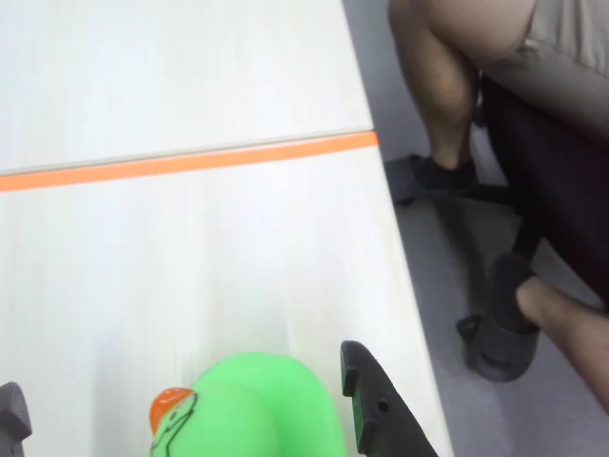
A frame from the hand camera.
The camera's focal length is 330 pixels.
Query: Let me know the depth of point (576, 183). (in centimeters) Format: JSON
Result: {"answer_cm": 42}
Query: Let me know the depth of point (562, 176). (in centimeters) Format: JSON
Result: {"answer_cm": 43}
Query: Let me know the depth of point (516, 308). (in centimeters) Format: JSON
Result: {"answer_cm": 57}
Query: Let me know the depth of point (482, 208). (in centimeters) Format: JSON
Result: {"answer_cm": 84}
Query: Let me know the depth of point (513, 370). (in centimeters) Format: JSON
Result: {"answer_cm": 62}
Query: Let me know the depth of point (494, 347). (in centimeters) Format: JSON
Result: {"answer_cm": 61}
